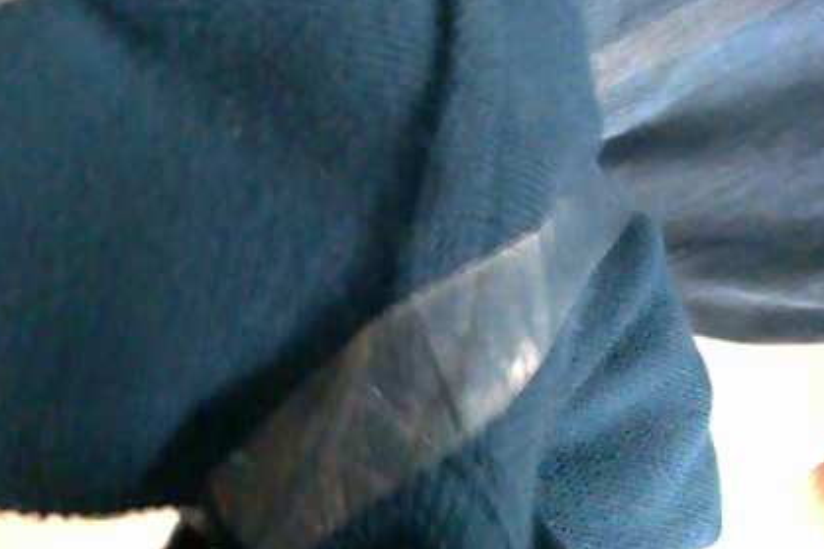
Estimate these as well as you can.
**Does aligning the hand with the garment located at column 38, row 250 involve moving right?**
No

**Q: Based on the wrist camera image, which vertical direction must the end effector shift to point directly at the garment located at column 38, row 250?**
Up

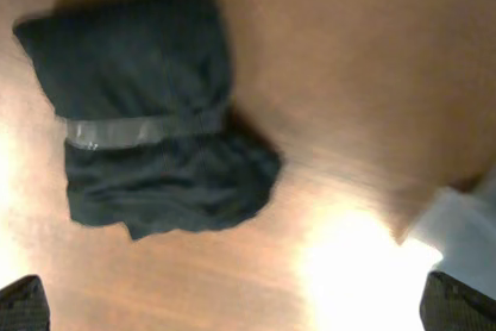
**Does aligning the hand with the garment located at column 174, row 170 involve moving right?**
No

